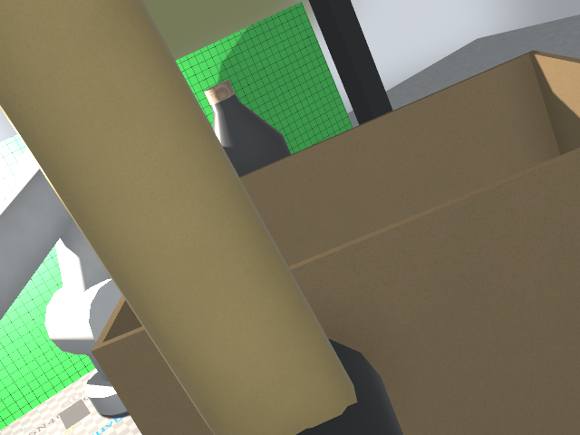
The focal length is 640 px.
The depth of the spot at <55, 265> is 91.5 cm.
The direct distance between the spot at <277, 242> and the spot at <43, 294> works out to 41.4 cm.
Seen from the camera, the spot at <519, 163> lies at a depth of 66.2 cm.
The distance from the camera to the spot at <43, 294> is 90.9 cm.
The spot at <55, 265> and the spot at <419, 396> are 65.9 cm apart.
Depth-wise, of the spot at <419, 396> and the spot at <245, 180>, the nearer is the spot at <419, 396>.
